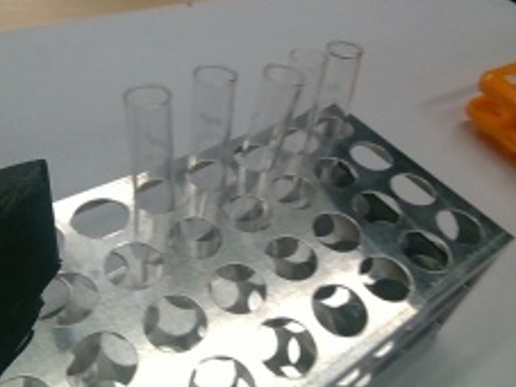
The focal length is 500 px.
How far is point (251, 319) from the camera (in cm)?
15.0
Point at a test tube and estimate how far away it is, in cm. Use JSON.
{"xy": [344, 53], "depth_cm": 20.2}
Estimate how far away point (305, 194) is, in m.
0.194
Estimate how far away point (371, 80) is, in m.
0.413
